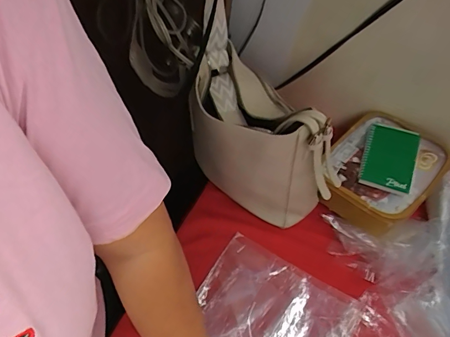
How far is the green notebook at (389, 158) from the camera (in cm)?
64.0
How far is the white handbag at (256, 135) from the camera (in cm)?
59.8
